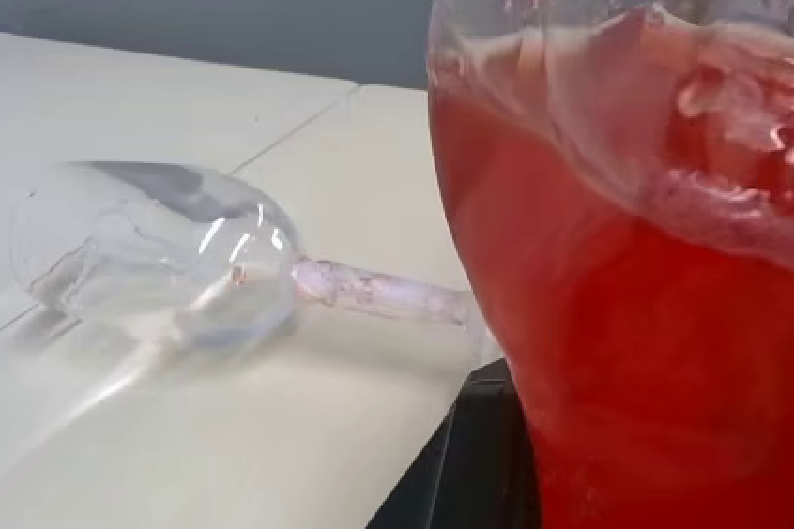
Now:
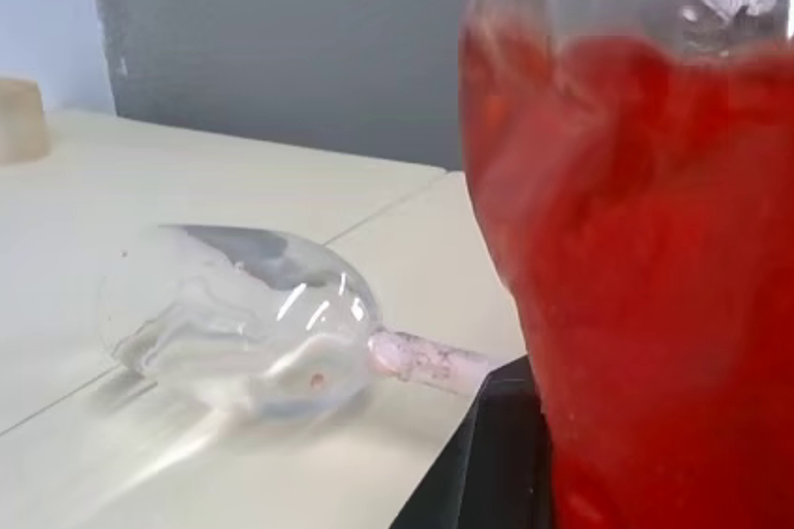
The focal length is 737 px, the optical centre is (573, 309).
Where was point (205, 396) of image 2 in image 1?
[132, 331]
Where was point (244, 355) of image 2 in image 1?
[169, 289]
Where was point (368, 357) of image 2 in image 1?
[293, 285]
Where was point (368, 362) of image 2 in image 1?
[293, 291]
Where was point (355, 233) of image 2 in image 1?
[266, 157]
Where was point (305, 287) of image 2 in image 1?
[224, 220]
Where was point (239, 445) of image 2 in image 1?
[169, 376]
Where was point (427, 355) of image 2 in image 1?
[349, 282]
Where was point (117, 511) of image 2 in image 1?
[57, 445]
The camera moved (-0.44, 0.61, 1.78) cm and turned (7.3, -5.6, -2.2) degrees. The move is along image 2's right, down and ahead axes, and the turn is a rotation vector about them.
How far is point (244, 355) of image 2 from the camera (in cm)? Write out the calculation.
Match in image 1: (169, 289)
Lens distortion: small
Corrected for the turn = (169, 289) rotated by (-7.3, 5.6, 2.2) degrees = (256, 368)
Disparity in y = 368 - 355 = 13 px
Pixels from centre = 368 - 309 = 59 px
Depth = (focal length * move down - pixels from centre * move ahead) / disparity = (737 * 0.61 - 59 * 1.78) / 13 = (449.57 - 105.02) / 13 = 344.55 / 13 = 26.5 cm
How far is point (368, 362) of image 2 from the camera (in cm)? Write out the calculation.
Match in image 1: (293, 291)
Lens distortion: small
Corrected for the turn = (293, 291) rotated by (-7.3, 5.6, 2.2) degrees = (371, 375)
Disparity in y = 375 - 362 = 13 px
Pixels from centre = 375 - 309 = 66 px
Depth = (focal length * move down - pixels from centre * move ahead) / disparity = (737 * 0.61 - 66 * 1.78) / 13 = (449.57 - 117.48) / 13 = 332.09 / 13 = 25.5 cm
